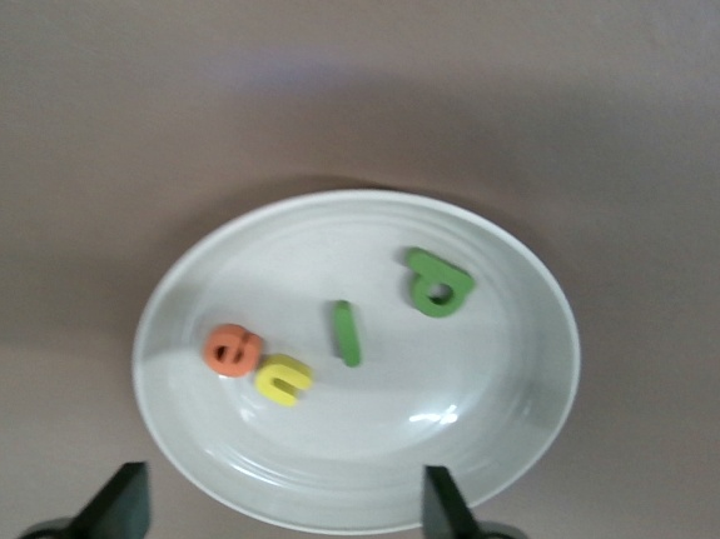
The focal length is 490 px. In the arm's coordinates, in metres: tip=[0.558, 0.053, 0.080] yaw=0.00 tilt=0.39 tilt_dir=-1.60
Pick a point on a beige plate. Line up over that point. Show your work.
Beige plate: at (495, 427)
Where the gripper would land: (299, 346)
Error right in the image: about 0.099 m
Error up in the image: about -0.047 m
Image right, in the arm's axes = (cos(yaw), sin(yaw)) = (cos(0.00), sin(0.00)) = (1.000, 0.000)
Image up, in the arm's axes = (-sin(yaw), cos(yaw)) = (0.000, 1.000)
Move = error right * image right + error up * image up = 0.099 * (1.000, 0.000) + (-0.047) * (0.000, 1.000) = (0.099, -0.047) m
Goal = tip + move = (0.558, 0.053) + (0.099, -0.047) = (0.657, 0.006) m
Distance to move = sqrt(0.099^2 + (-0.047)^2) = 0.110 m
Lined up to begin with (within 0.02 m)? 0.110 >= 0.02, so no
